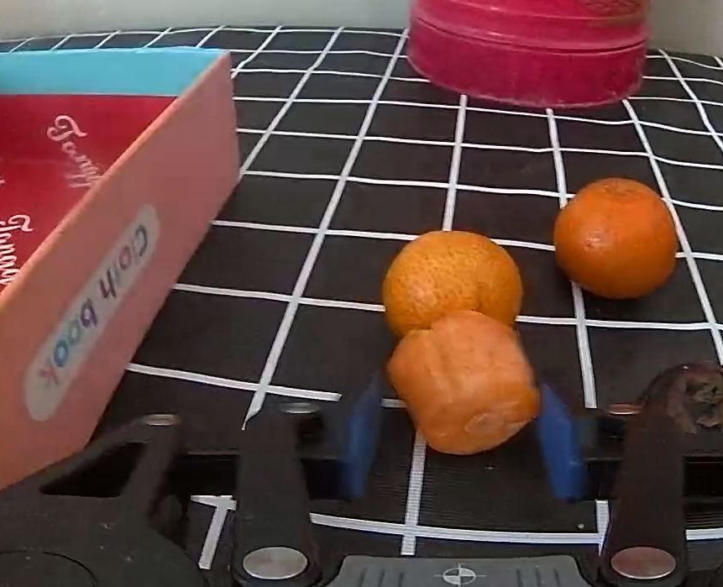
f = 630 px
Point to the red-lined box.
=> (125, 239)
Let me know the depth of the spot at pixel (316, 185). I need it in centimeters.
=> 25.8 cm
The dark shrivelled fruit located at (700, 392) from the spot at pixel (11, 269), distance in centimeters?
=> 23.1 cm
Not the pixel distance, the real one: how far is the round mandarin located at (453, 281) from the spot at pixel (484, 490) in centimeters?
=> 5.3 cm
